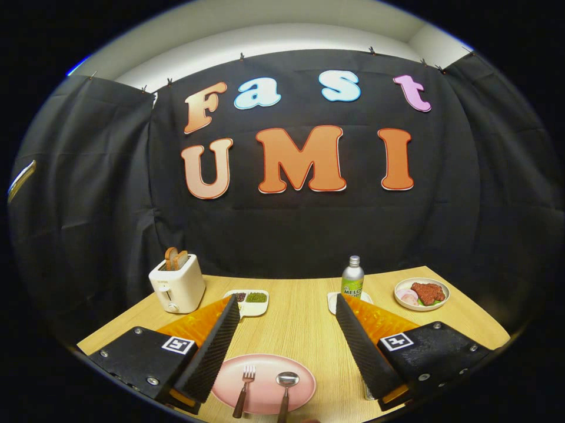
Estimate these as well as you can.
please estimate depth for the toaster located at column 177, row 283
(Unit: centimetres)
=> Roughly 43.6 cm from the viewpoint.
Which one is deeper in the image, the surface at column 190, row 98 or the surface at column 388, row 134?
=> the surface at column 190, row 98
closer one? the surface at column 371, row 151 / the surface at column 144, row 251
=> The closer one is the surface at column 371, row 151.
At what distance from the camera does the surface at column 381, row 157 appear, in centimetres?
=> It's about 68.6 cm away.
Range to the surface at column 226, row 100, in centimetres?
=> Somewhere near 75.4 cm.
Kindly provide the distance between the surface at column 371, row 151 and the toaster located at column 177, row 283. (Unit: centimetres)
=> About 86.1 cm, straight-line.
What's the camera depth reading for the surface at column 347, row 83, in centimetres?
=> The camera is 65.1 cm from the surface at column 347, row 83.
